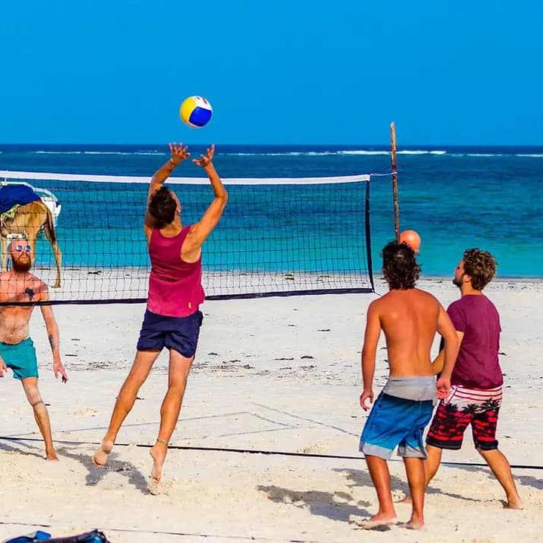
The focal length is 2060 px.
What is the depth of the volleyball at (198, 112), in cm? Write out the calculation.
Edges: (179, 112), (212, 112)
Real span ~ 24.5 cm
Span in the image = 212 - 179 = 33 px
Distance = focal length * real span / span in the image = 2060 * 24.5 / 33 = 1529.4 cm
